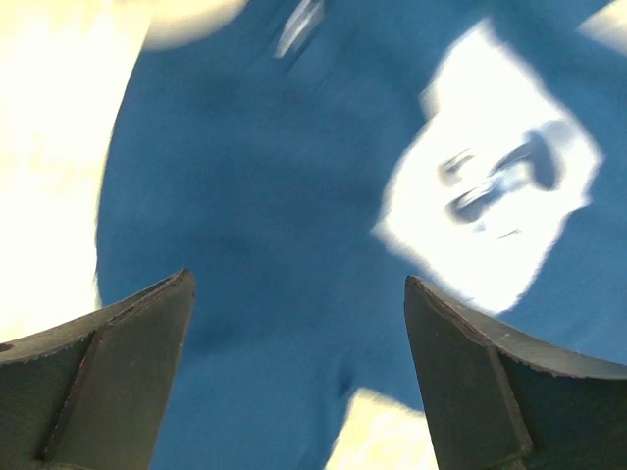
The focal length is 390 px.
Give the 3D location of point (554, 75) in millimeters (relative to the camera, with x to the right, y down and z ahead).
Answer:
(197, -131, 311)

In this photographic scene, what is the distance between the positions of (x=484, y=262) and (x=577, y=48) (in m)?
0.190

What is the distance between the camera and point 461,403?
0.302ft

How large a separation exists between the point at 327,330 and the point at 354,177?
0.115 meters

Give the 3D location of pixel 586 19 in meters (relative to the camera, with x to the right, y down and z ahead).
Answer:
(0.221, -0.175, 0.309)

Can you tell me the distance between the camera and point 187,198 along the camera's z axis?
0.233 metres

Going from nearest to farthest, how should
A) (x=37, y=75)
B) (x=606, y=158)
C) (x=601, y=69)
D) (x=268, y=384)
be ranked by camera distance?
1. (x=37, y=75)
2. (x=268, y=384)
3. (x=601, y=69)
4. (x=606, y=158)

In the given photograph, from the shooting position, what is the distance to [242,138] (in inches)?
9.30

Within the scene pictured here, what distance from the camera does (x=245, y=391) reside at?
0.913 feet

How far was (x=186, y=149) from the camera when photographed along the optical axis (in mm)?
227

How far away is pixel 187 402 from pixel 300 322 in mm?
96

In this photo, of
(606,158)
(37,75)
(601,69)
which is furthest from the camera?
(606,158)

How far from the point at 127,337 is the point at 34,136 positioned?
0.544 ft

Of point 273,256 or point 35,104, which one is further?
point 273,256

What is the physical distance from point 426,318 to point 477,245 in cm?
22.7

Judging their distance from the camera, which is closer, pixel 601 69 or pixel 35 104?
pixel 35 104

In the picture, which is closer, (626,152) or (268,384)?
(268,384)

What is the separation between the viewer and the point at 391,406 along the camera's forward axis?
1.089 ft

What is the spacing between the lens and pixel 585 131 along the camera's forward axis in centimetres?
33.8

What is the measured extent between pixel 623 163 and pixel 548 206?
0.320ft

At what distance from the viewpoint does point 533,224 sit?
340 mm

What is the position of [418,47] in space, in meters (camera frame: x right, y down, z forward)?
(0.073, -0.129, 0.264)

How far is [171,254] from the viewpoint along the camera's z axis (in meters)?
0.236
